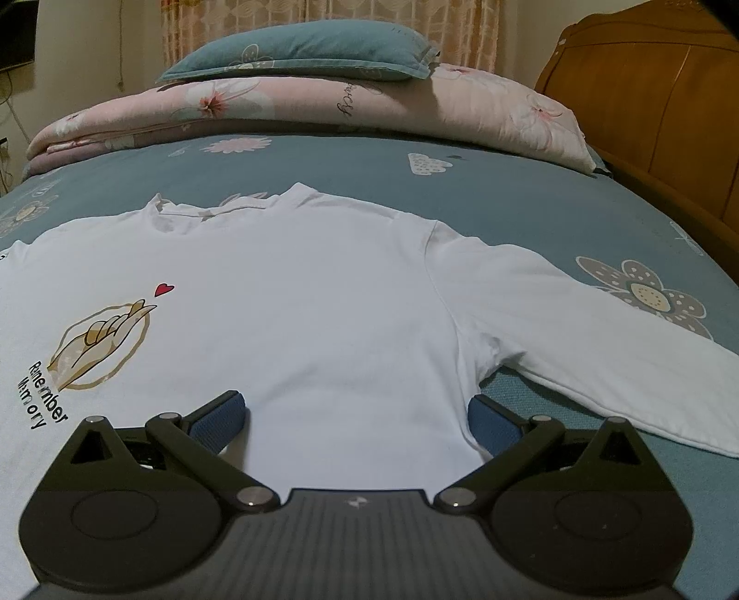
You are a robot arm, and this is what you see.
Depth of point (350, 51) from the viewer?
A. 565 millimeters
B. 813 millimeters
A.
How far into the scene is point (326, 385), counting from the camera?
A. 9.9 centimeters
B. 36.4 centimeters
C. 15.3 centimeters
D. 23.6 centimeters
C.
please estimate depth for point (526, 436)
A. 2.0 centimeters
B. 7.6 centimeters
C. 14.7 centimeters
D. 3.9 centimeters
B.
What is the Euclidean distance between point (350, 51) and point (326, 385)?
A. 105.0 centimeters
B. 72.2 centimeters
B.
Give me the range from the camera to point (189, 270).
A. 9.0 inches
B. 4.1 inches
A.
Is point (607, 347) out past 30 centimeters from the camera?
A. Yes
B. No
B.
